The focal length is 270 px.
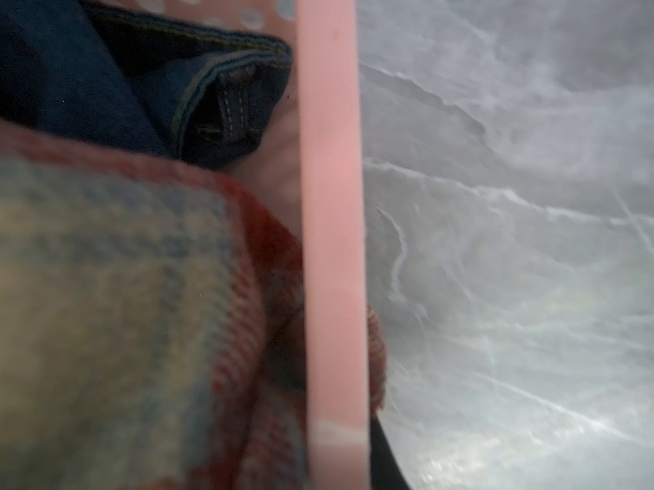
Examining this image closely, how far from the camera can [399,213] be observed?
125 mm

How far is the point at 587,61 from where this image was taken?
0.10m

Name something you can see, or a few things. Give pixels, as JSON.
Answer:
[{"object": "dark blue denim skirt", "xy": [79, 85]}]

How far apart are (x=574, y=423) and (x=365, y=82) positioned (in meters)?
0.16

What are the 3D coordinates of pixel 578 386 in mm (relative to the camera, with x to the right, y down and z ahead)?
(100, 53, 107)

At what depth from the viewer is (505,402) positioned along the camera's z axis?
115mm

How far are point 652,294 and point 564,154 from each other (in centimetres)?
5.8

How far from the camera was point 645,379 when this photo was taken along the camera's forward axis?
0.10 metres

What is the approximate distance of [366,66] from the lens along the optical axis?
126mm

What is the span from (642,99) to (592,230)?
0.156 ft

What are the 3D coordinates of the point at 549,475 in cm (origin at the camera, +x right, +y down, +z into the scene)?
(9.1, 8.8, 11.1)

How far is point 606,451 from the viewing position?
0.345 ft

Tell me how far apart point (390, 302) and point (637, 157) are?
0.350 feet

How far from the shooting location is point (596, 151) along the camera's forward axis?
10.3 cm

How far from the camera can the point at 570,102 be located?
104 millimetres
